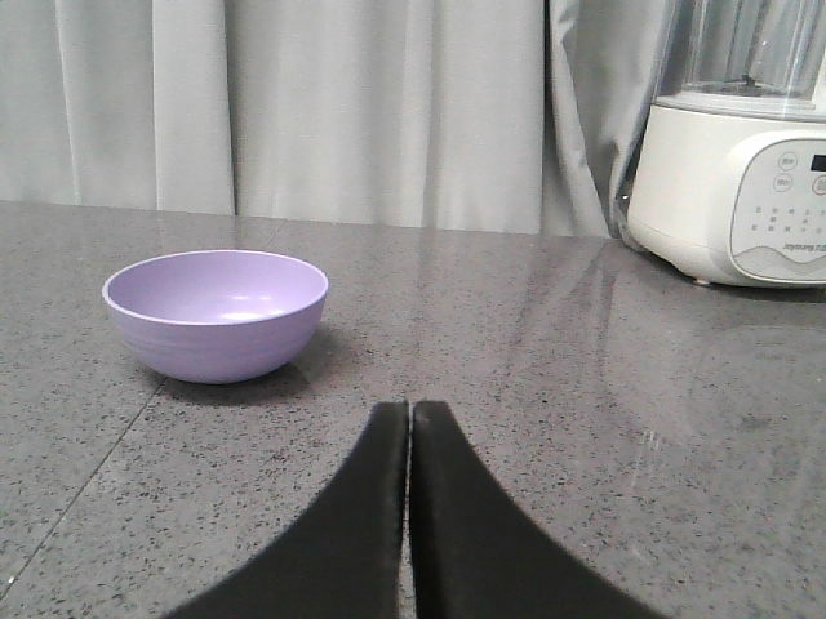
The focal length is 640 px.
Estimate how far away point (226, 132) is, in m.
0.751
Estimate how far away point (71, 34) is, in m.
0.711
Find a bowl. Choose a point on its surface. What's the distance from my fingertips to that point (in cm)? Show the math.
Where the fingertips would meet: at (413, 448), depth ≈ 12.0 cm
Bowl: at (216, 293), depth ≈ 45.6 cm
Ahead = object depth − fingertip depth = 45.6 − 12.0 = 33.6 cm
Right of the fingertips ≈ -14.0 cm
Down from the fingertips ≈ -2.7 cm
Distance = √(ahead² + right² + down²) = √(33.6² + (-14.0)² + (-2.7)²) = 36.5 cm
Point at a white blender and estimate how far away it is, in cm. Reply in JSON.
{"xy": [727, 205], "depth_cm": 58.3}
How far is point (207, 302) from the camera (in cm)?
45.2
